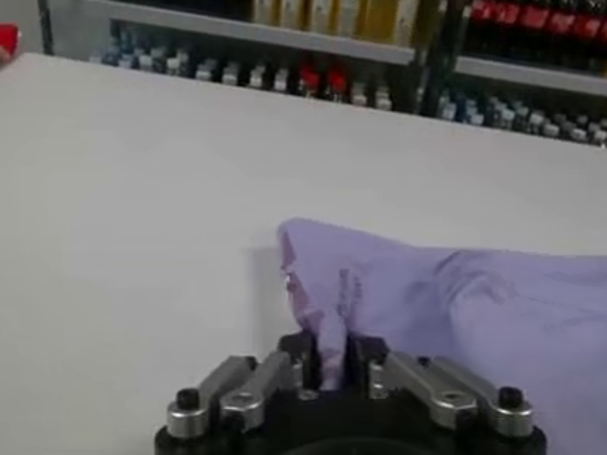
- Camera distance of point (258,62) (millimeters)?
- 1517 millimeters
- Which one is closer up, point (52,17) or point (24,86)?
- point (24,86)
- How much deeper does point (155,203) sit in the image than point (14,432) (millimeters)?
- 149 millimeters
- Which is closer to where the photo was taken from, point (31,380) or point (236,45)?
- point (31,380)
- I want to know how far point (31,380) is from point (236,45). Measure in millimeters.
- 1460 millimeters
